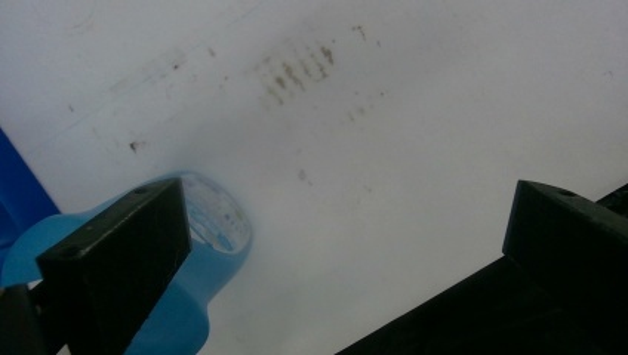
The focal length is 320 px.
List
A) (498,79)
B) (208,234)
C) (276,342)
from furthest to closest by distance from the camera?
(276,342)
(498,79)
(208,234)

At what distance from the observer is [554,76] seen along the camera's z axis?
0.280 m

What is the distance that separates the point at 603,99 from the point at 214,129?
1.129ft

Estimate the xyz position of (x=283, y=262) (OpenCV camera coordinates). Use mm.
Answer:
(-28, 77, 290)

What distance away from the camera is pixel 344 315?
0.300 metres

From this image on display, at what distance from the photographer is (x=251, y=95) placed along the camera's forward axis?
270 mm

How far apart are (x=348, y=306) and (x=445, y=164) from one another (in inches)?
6.18

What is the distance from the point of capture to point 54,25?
0.257 metres

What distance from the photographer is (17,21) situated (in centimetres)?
25.5

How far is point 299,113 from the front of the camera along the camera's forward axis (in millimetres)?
274

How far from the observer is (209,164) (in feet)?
0.905

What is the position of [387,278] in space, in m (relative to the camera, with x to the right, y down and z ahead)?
(0.067, 0.093, 0.297)

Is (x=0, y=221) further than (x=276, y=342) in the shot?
No

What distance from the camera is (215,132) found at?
0.273 meters

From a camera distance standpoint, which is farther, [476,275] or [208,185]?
[476,275]

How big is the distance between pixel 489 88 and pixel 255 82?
0.202 meters

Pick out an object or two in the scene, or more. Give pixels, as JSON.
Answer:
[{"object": "blue bottle", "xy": [200, 250]}]

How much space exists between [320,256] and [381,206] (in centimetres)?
7.1
